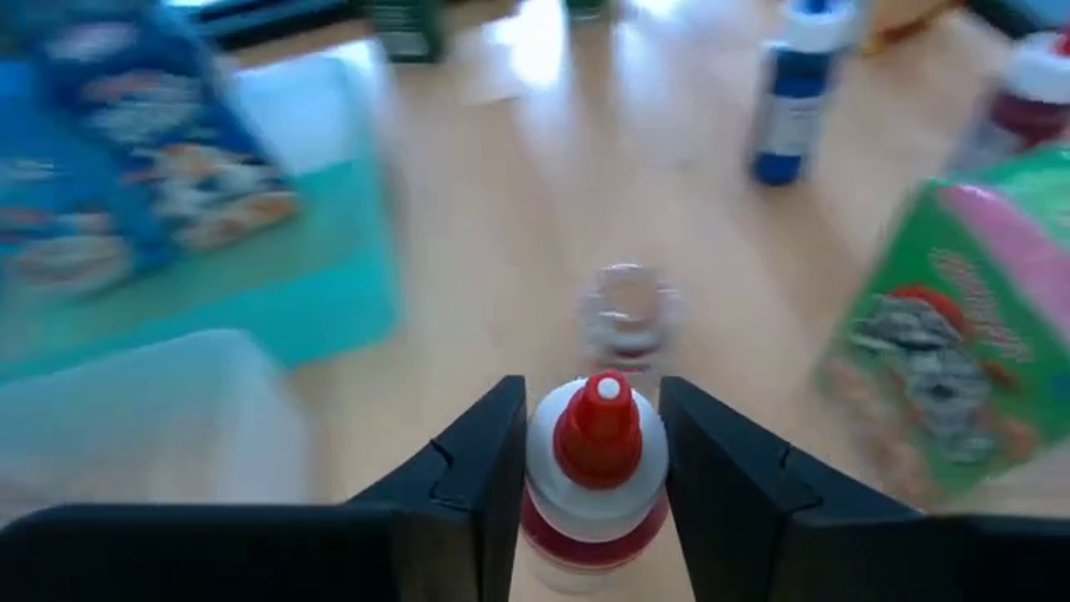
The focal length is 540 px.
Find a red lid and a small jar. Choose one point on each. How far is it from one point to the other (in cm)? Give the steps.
Red lid: pixel (596, 432), depth: about 8.2 cm
Small jar: pixel (629, 303), depth: about 21.5 cm
Offset in the image plane: about 3.4 cm
Depth offset = 21.5 - 8.2 = 13.3 cm
Straight-line distance = sqrt(offset in the image plane^2 + depth offset^2) = sqrt(3.4^2 + 13.3^2) = 13.7 cm
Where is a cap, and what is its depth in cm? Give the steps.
Position in the image: (823, 25)
Edge pixels: (784, 26), (853, 26)
Apparent size = 853 - 784 = 69 px
Physical size: about 3.0 cm
Distance = focal length * physical size / apparent size = 540 * 3.0 / 69 = 23.5 cm
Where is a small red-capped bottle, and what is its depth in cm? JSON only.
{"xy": [596, 504], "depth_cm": 8.9}
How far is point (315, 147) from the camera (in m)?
0.384
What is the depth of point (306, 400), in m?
0.279
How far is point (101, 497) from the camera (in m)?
0.262
